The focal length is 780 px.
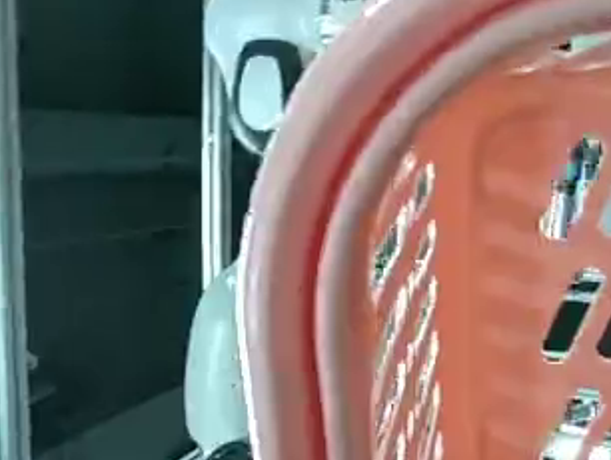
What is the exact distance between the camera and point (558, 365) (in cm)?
26.1

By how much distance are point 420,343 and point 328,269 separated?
12.6 centimetres

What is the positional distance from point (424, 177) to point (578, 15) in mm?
140

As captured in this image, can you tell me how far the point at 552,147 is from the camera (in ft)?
0.785

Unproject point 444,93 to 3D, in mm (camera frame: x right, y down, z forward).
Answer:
(16, -16, 89)

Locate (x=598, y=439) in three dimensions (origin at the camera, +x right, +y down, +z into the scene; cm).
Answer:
(10.4, 7.5, 26.2)

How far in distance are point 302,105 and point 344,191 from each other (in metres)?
0.011

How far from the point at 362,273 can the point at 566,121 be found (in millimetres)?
162

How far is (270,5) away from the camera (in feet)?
2.338

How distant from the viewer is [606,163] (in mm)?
240

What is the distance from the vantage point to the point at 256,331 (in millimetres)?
97

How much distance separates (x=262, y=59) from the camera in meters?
0.698

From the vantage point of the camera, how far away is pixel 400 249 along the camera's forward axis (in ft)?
0.609

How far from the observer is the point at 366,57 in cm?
8.8

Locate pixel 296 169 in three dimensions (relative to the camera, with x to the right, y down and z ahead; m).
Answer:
(-0.001, -0.007, 0.091)

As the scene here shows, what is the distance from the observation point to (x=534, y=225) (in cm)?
25.0

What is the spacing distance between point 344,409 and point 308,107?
0.125 ft

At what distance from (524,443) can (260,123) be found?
466 millimetres
